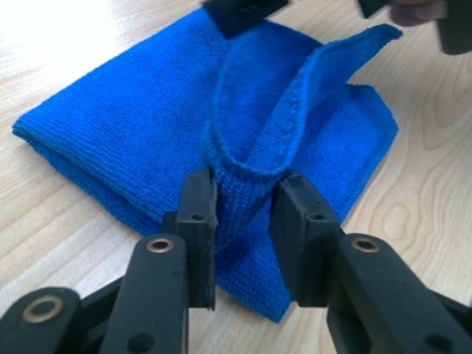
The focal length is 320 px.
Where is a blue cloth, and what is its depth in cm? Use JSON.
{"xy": [241, 106], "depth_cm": 16.7}
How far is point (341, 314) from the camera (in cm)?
6.9
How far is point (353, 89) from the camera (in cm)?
19.5
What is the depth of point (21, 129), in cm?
14.4
